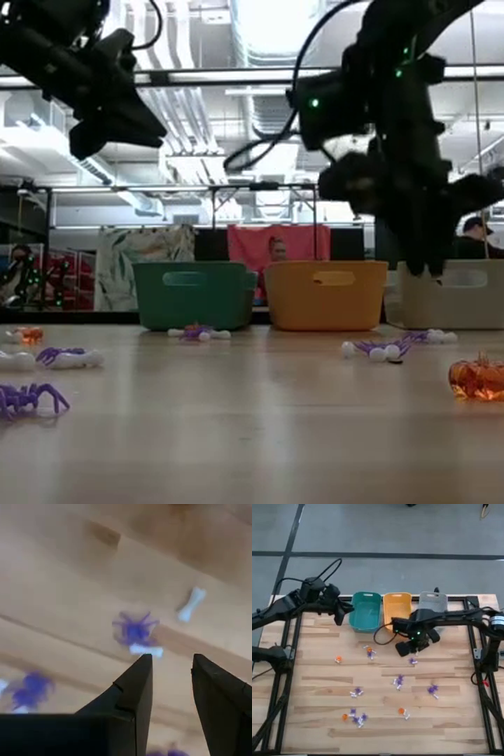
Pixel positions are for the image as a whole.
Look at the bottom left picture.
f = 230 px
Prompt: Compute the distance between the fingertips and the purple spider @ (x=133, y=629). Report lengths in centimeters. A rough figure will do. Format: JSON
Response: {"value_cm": 6}

